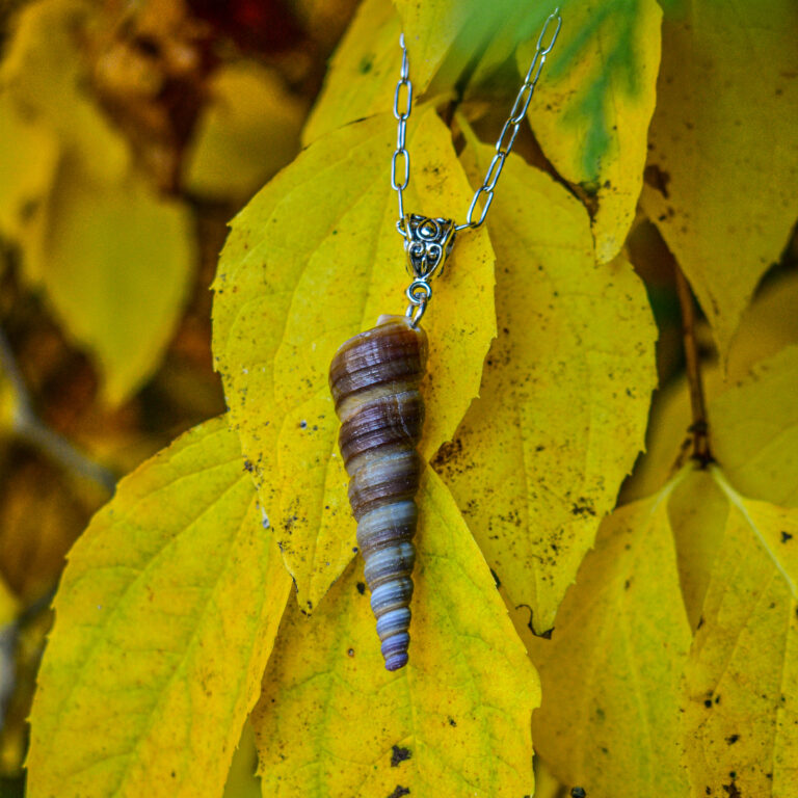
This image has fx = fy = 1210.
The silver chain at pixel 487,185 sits 6.2 in from the camera.
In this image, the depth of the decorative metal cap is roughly 6.1 in.
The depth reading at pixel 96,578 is 6.4 in.
